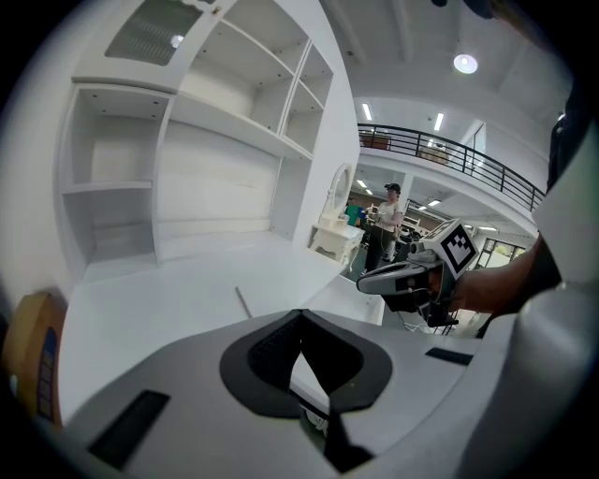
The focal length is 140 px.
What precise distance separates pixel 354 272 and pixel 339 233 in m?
1.202

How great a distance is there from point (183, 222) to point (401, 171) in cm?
446.7

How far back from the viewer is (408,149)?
298.1 centimetres

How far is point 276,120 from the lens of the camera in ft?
1.618

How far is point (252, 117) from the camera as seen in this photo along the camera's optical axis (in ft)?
1.859

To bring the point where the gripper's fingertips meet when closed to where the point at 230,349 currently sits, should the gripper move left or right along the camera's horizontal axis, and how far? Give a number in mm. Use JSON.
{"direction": "left", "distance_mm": 40}

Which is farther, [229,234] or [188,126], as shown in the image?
[229,234]

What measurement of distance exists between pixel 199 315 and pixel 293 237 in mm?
697

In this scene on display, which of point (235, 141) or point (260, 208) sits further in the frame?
point (260, 208)

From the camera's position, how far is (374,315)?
0.489 metres

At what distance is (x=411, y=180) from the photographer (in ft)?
9.684

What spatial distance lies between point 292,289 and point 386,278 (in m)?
0.311

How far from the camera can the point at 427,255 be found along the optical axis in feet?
0.572

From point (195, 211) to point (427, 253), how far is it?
80.9 centimetres

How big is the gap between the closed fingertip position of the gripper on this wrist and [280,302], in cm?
29.5

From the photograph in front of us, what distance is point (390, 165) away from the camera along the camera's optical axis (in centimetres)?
318.0

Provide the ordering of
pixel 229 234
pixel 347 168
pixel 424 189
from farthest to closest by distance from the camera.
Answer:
1. pixel 424 189
2. pixel 347 168
3. pixel 229 234

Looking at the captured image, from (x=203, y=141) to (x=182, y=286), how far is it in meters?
0.592

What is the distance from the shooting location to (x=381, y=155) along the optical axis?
3.240 m

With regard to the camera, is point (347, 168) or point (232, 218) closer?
point (232, 218)

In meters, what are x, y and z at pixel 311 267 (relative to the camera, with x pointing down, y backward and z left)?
(0.117, -0.629, -0.057)

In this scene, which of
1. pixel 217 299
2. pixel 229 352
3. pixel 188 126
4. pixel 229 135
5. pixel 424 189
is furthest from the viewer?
pixel 424 189

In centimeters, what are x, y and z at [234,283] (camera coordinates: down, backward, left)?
(12.7, -39.7, 19.3)

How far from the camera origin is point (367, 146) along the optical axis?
3630mm

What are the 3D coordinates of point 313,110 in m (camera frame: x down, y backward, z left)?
(-0.783, -0.671, -0.088)

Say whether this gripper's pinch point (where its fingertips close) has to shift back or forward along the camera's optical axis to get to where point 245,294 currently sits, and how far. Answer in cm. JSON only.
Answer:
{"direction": "forward", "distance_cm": 25.8}

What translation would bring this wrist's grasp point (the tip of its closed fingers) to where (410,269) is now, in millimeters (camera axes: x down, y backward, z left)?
(-10, -67, -158)
